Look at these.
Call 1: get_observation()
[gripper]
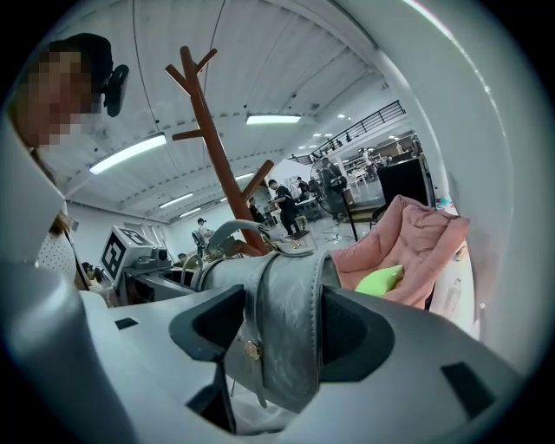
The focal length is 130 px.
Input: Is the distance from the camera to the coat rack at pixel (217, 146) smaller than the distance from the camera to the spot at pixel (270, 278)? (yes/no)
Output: no
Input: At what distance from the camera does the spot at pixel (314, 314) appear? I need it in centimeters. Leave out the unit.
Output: 7.1
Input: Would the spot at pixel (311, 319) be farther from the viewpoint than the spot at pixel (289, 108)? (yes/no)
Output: no
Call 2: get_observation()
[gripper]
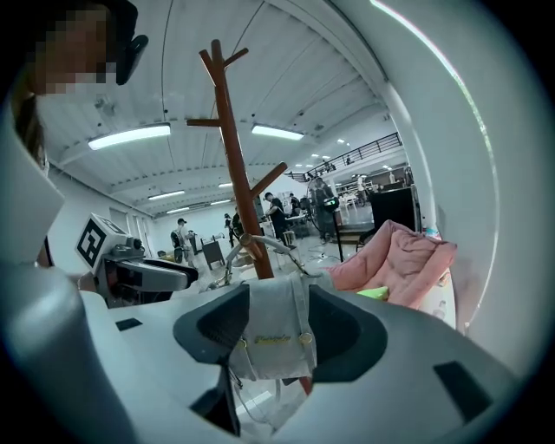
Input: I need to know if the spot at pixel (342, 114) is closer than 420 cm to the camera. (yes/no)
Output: yes
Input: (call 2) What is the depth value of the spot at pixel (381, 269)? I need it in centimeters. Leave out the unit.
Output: 70.3
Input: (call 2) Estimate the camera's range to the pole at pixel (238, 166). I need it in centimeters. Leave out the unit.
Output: 22.6
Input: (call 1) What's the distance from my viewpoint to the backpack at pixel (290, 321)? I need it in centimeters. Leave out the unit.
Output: 7.6
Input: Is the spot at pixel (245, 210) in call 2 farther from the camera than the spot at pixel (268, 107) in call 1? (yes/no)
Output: no
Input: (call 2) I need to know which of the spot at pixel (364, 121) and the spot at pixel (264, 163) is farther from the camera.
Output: spot at pixel (264, 163)
